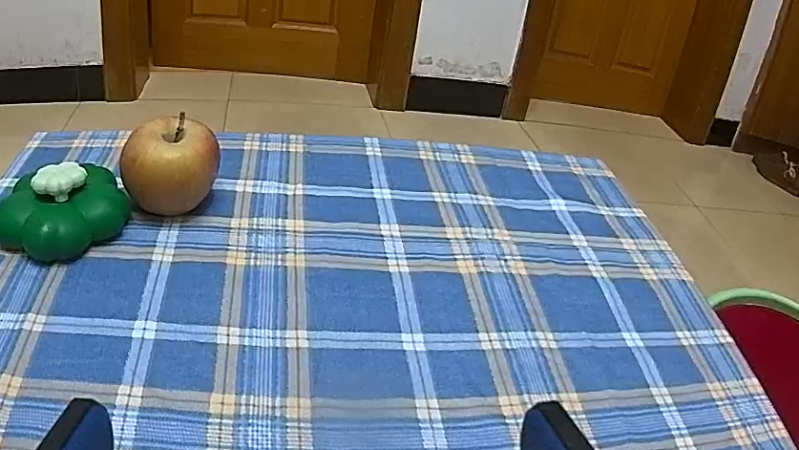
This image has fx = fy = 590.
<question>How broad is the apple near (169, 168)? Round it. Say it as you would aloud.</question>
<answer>seven centimetres</answer>
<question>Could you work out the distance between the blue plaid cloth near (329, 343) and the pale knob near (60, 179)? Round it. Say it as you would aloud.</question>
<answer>twenty centimetres</answer>
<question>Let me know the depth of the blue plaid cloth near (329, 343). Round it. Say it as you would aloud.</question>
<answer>thirty-two centimetres</answer>
